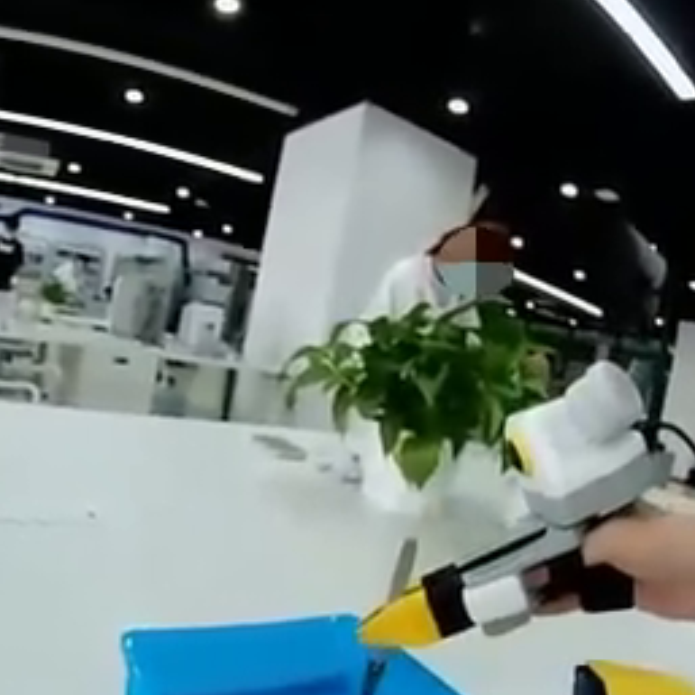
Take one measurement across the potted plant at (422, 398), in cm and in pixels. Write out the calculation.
Physical span ≈ 33.4 cm
Opposite edges: (333, 418), (547, 371)
Apparent span = √((547 − 333)² + (418 − 371)²) = 219 px
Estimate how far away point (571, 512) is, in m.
0.256
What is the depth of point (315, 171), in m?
3.453
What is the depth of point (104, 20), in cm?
272.3
